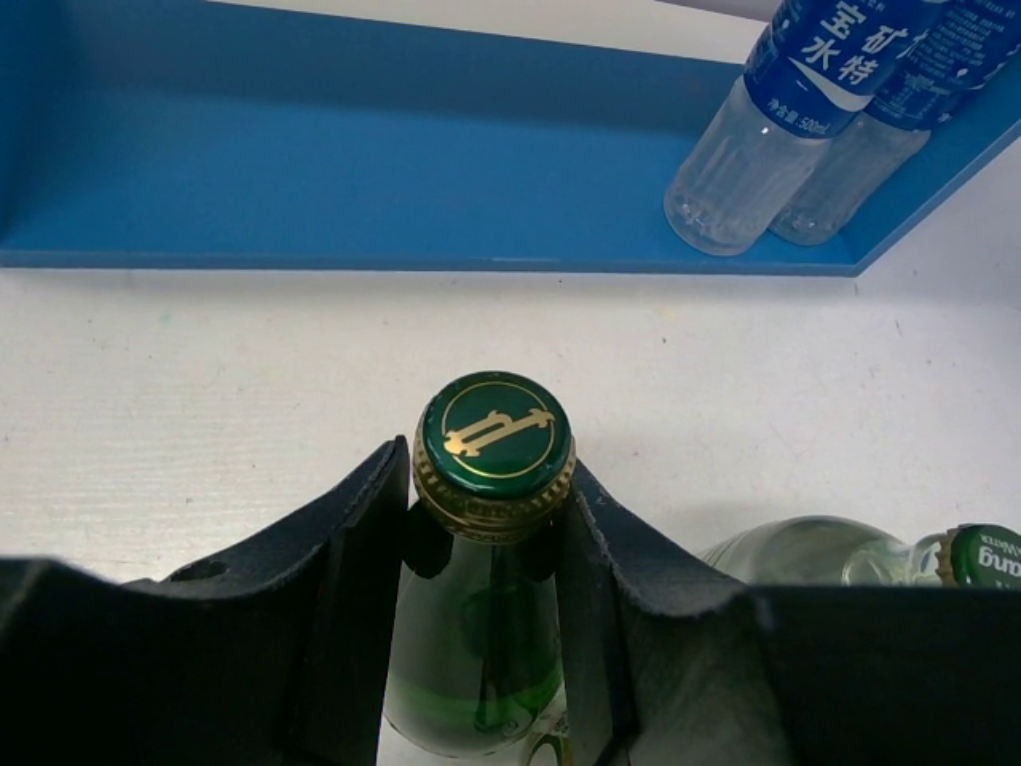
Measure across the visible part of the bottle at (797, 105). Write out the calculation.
Real size ≈ 5.6 cm
Edge pixels: (746, 63), (835, 136)
Size in the image = sqrt((835 - 746)^2 + (136 - 63)^2) = 115 px
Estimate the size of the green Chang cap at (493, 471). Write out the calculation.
Real size ≈ 3.4 cm
Edge pixels: (493, 372), (493, 541)
Size in the image = 541 - 372 = 169 px
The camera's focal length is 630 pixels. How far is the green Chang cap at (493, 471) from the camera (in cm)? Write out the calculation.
Depth = focal length * real size / size in the image = 630 * 3.4 / 169 = 12.7 cm
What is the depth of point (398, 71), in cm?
39.7
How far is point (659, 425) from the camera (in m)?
0.333
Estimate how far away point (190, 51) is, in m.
0.363
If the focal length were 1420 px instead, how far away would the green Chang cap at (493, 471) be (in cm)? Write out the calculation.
Depth = focal length * real size / size in the image = 1420 * 3.4 / 169 = 28.6 cm
